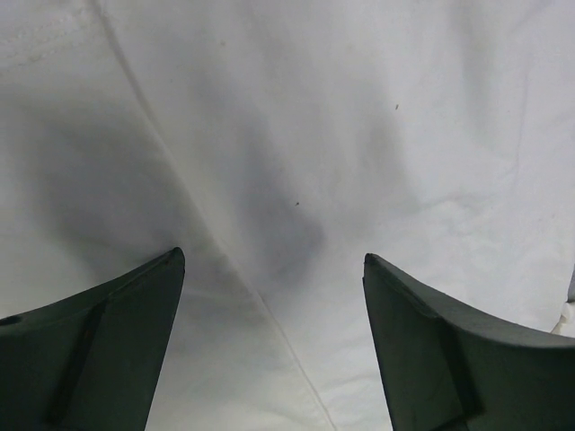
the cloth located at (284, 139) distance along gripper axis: 41 millimetres
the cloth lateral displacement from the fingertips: 5 millimetres to the right
